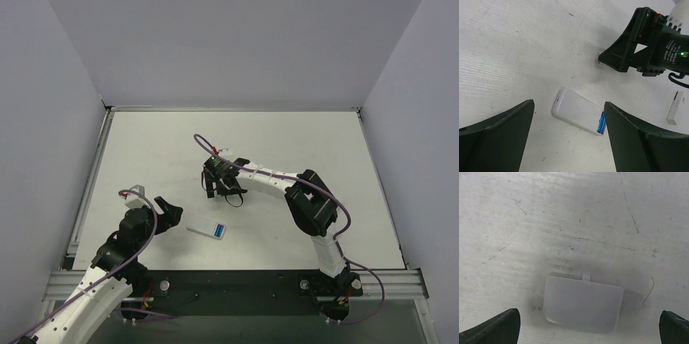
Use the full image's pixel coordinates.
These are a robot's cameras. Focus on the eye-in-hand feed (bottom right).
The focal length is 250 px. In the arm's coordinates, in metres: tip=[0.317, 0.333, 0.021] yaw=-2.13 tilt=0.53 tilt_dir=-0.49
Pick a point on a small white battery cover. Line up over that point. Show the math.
Small white battery cover: pixel (584, 303)
Going straight down, the gripper lands at: (590, 306)
Gap right in the image ≈ -0.004 m
Gap up in the image ≈ 0.001 m
Image right, in the arm's axes = (cos(yaw), sin(yaw)) = (cos(-2.13), sin(-2.13)) = (-0.531, -0.848)
Image up, in the arm's axes = (-sin(yaw), cos(yaw)) = (0.848, -0.531)
Move = gap right × image right + gap up × image up = -0.004 × (-0.531, -0.848) + 0.001 × (0.848, -0.531) = (0.003, 0.003) m
New position = tip + move = (0.317, 0.333) + (0.003, 0.003) = (0.320, 0.336) m
Length of the move = √(0.003² + 0.003²) = 0.004 m
Already lined up (within 0.02 m)? 0.004 < 0.02, so yes
